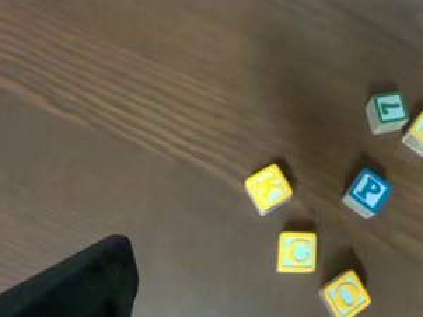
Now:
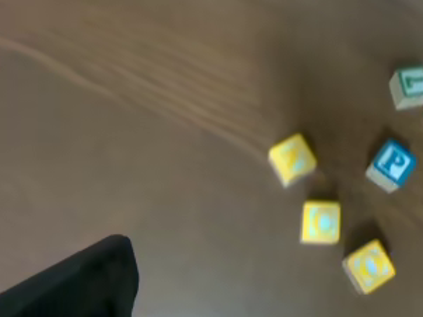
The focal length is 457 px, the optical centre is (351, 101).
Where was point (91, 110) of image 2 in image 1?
[65, 140]
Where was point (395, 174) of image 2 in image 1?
[371, 202]
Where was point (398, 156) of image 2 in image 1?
[374, 183]
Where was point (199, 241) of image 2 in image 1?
[175, 273]
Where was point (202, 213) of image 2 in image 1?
[178, 244]
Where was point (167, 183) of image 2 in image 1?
[142, 213]
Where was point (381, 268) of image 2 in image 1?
[357, 298]
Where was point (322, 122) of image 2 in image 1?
[299, 149]
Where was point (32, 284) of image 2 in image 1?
on the gripper
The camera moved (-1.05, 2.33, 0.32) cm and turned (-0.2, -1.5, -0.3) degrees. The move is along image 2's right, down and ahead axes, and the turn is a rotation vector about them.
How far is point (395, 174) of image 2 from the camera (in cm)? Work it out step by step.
In image 1: (371, 202)
Lens distortion: small
Without the rotation = (371, 202) rotated by (0.2, 1.5, 0.3) degrees = (382, 201)
Parallax in y = 201 − 174 = 27 px
Pixels from centre = 201 − 101 = 100 px
Depth = (focal length × move down − pixels from centre × move ahead) / parallax = (457 × 2.33 − 100 × 0.32) / 27 = (1064.81 − 32) / 27 = 1032.81 / 27 = 38.3 cm
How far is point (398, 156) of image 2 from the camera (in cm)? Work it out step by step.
In image 1: (374, 183)
Lens distortion: small
Without the rotation = (374, 183) rotated by (0.2, 1.5, 0.3) degrees = (386, 182)
Parallax in y = 182 − 156 = 26 px
Pixels from centre = 182 − 101 = 81 px
Depth = (focal length × move down − pixels from centre × move ahead) / parallax = (457 × 2.33 − 81 × 0.32) / 26 = (1064.81 − 25.92) / 26 = 1038.89 / 26 = 40.0 cm
